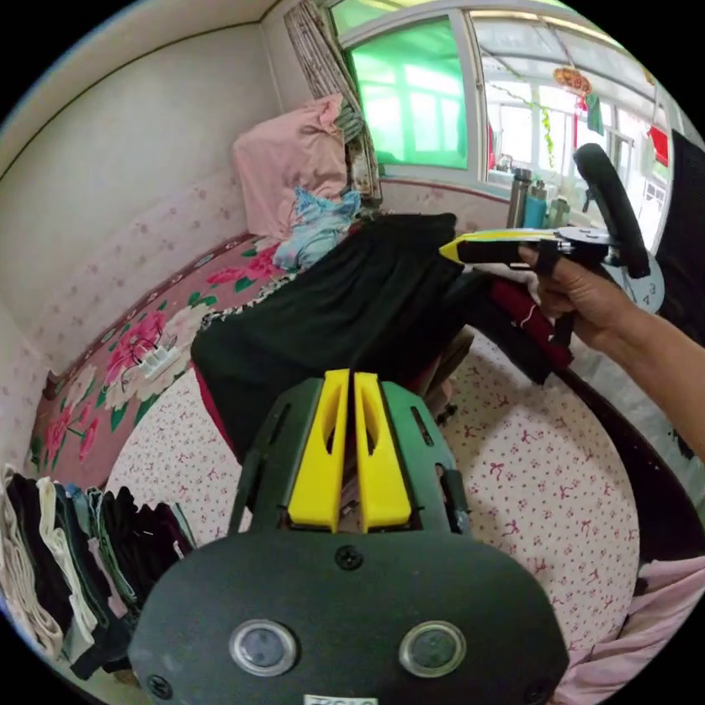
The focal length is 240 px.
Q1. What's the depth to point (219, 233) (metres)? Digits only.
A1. 1.912

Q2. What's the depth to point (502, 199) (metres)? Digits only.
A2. 1.011

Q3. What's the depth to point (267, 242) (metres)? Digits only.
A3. 1.694

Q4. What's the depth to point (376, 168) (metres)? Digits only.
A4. 1.461

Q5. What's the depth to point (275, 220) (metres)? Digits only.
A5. 1.666

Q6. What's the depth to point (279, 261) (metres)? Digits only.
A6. 1.304

